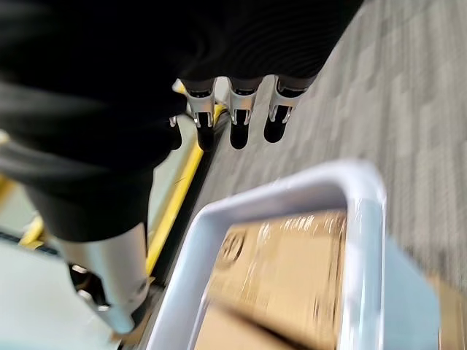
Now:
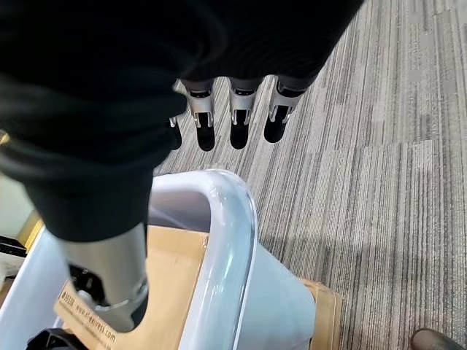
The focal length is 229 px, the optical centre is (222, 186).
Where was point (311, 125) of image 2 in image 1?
[398, 130]
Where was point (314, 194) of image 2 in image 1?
[414, 198]
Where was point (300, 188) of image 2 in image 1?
[396, 194]
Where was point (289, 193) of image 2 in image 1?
hidden
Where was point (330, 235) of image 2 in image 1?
[443, 239]
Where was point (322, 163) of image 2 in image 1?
[419, 165]
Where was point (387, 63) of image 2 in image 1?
out of view
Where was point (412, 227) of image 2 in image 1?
out of view
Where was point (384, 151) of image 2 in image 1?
out of view
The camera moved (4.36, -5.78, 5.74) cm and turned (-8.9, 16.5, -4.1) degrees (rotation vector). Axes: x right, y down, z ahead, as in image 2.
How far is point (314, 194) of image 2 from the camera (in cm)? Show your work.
Same point in image 1: (414, 198)
Lens distortion: small
With the camera's turn undone = (414, 198) rotated by (8.9, -16.5, 4.1) degrees = (322, 172)
Disparity in y = 172 - 194 = -22 px
Pixels from centre = 172 - 186 = -14 px
Depth = (focal length · move down - pixels from centre · move ahead) / disparity = (229 · (-5.78) - (-14) · 5.74) / (-22) = (-1323.62 - (-80.36)) / (-22) = -1243.26 / (-22) = 56.5 cm
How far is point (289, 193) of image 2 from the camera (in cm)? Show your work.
Same point in image 1: hidden, so can't triangulate
Depth ≈ 60.9 cm
